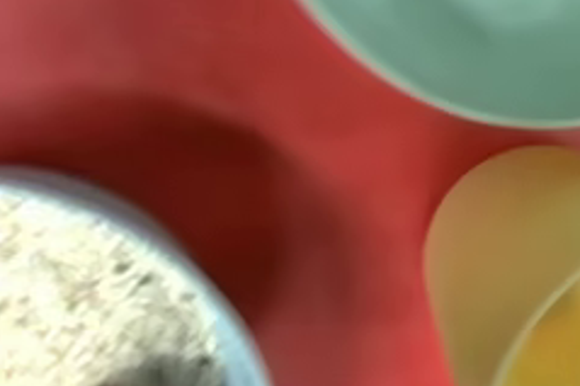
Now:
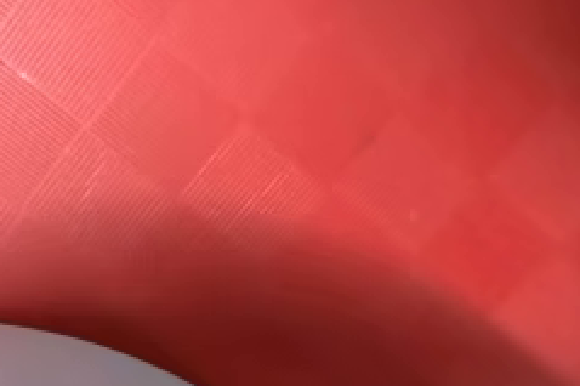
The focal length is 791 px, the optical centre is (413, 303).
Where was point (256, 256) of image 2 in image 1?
[4, 119]
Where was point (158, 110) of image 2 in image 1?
out of view
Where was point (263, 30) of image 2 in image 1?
out of view
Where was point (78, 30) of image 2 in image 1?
out of view
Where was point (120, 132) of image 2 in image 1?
out of view
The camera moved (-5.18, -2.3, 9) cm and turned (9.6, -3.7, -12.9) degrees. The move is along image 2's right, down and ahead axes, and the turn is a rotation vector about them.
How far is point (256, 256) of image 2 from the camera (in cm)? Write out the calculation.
Same point in image 1: (4, 119)
Lens distortion: small
Without the rotation = (4, 119) rotated by (-9.6, 3.7, 12.9) degrees = (112, 182)
Shift in x = 112 − 256 = -144 px
Pixels from centre = 112 − 413 = -301 px
Depth = (focal length × move right − pixels from centre × move ahead) / shift = (791 × (-5.18) − (-301) × 9) / (-144) = (-4097.38 − (-2709)) / (-144) = -1388.38 / (-144) = 9.6 cm
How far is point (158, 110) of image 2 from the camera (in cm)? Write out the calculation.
Same point in image 1: out of view, so can't triangulate
Depth ≈ 8.6 cm
